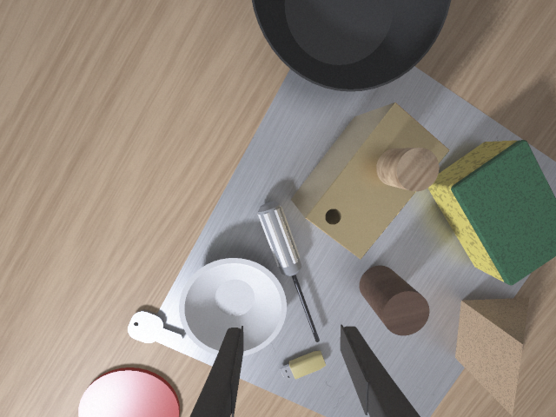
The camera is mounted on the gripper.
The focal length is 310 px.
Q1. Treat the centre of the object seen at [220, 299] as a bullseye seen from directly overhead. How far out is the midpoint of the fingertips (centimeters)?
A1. 6.2 centimeters

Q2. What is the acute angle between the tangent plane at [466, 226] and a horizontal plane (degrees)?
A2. 89°

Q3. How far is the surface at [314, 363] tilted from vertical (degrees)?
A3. 88°

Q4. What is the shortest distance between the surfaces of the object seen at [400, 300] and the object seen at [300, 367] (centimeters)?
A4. 6.2 centimeters

